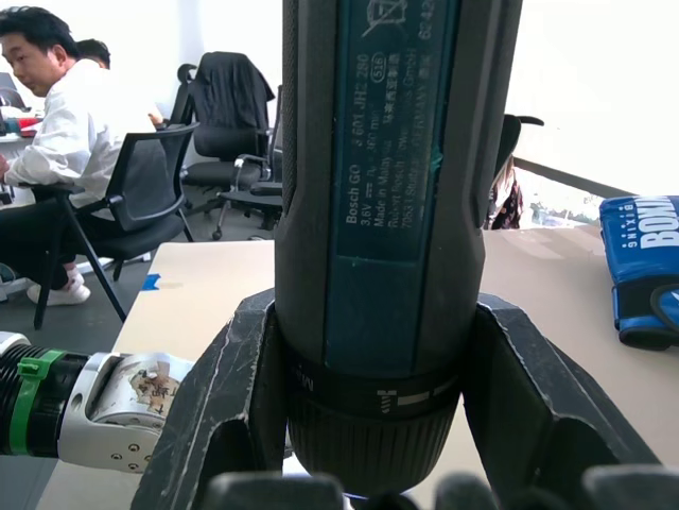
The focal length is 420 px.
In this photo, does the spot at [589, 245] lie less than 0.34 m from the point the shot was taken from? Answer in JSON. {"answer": false}
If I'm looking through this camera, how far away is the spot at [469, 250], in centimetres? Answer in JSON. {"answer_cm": 6.5}
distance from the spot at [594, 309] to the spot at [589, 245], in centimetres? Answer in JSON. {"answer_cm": 23.6}
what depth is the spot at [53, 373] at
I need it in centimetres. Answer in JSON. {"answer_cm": 23.0}
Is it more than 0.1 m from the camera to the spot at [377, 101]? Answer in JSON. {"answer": false}
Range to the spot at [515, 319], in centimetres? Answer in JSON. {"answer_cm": 7.2}
